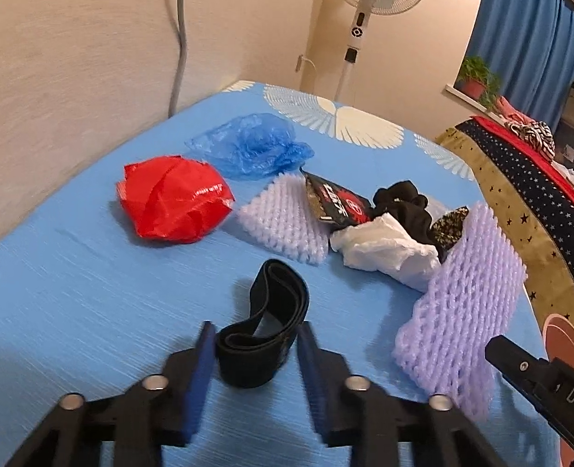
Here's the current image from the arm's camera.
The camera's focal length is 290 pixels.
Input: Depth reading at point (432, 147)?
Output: Depth: 48 cm.
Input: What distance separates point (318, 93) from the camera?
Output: Approximately 141 cm.
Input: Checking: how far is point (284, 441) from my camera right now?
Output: 10 cm or so.
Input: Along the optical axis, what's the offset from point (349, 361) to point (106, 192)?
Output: Around 4 cm, I think.
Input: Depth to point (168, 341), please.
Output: Approximately 12 cm.
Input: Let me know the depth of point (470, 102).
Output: Approximately 124 cm.
